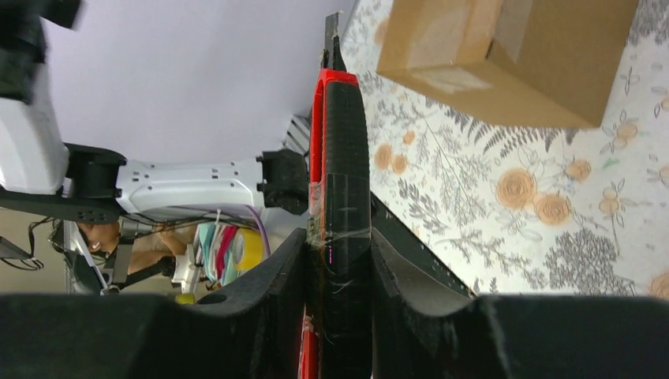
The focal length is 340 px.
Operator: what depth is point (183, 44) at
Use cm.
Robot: Point (183, 44) sits about 65.3 centimetres away.
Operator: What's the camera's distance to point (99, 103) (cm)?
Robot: The camera is 64.8 centimetres from point (99, 103).
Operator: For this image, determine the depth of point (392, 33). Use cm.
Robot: 28.1 centimetres from the camera.
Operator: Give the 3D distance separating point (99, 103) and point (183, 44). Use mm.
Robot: Approximately 195 millimetres.
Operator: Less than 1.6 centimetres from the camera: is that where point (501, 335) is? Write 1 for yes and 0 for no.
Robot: 0
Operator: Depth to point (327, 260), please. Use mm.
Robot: Its depth is about 113 millimetres.
